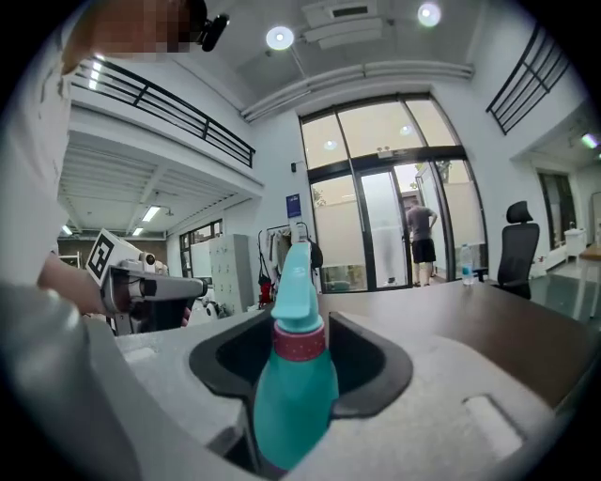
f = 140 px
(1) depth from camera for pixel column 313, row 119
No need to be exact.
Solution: 112 inches
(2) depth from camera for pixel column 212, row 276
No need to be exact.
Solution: 117 inches
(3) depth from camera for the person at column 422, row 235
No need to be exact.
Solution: 85 inches
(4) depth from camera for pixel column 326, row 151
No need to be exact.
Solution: 108 inches
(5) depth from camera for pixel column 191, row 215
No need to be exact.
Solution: 151 inches
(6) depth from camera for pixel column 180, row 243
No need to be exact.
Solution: 183 inches
